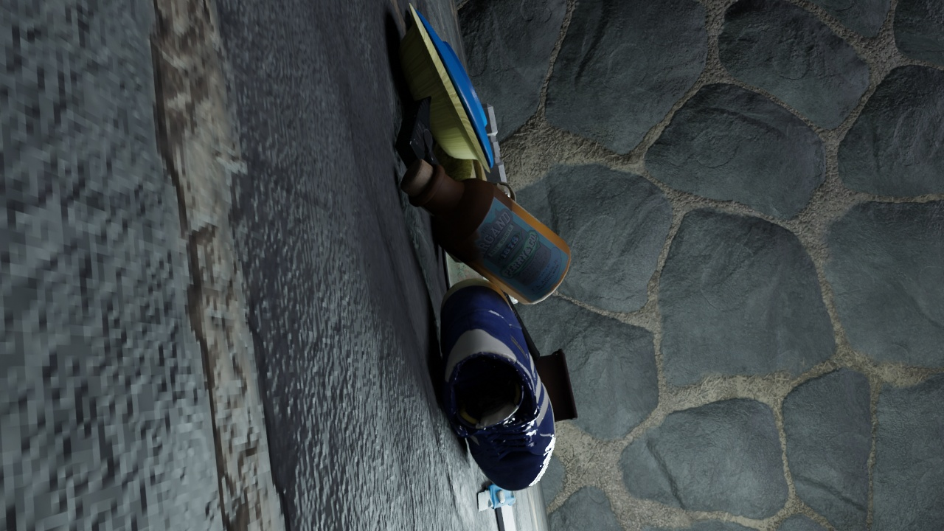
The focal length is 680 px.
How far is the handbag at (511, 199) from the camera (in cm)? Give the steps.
Endpoints: (505, 181), (508, 296)
Actual span ≈ 15.6 cm
Span in pixels = sqrt((508 - 505)^2 + (296 - 181)^2) = 115 px
Depth = focal length * actual span / span in pixels = 680 * 15.6 / 115 = 92.2 cm
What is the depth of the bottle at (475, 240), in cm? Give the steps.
Endpoints: (409, 167), (555, 290)
Actual span ≈ 16.1 cm
Span in pixels = sqrt((555 - 409)^2 + (290 - 167)^2) = 191 px
Depth = focal length * actual span / span in pixels = 680 * 16.1 / 191 = 57.3 cm
